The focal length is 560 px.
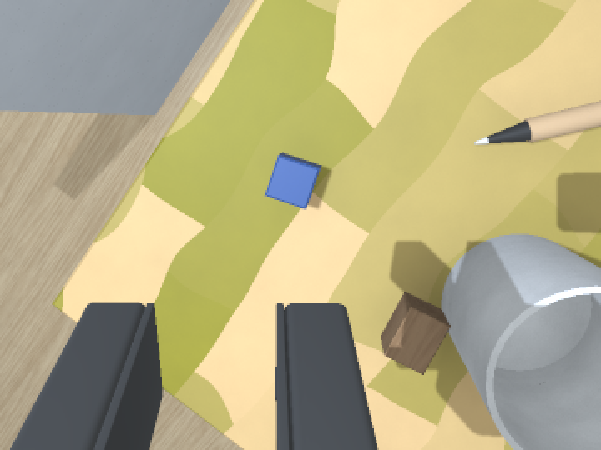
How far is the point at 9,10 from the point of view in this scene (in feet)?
1.776

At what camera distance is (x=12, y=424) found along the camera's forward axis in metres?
1.387

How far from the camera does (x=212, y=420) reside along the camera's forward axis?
0.386 m

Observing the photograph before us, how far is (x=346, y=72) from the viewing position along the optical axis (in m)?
0.337

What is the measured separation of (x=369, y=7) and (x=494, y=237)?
0.158 meters

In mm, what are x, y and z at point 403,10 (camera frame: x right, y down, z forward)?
(60, -127, 329)

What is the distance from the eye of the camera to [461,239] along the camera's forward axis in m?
0.351

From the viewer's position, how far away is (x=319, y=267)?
1.184ft

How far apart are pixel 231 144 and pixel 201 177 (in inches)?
1.16

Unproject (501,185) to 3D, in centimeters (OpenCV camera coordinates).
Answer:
(12.0, -2.4, 34.4)

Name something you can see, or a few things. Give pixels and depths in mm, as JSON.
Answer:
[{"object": "marker", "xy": [591, 115], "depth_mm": 319}, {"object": "mug", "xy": [568, 360], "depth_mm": 349}, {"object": "block", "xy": [292, 180], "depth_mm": 326}]

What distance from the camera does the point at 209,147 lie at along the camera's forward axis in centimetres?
35.2

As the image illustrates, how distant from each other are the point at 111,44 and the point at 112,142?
0.471 metres

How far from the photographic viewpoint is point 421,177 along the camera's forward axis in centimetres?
34.6
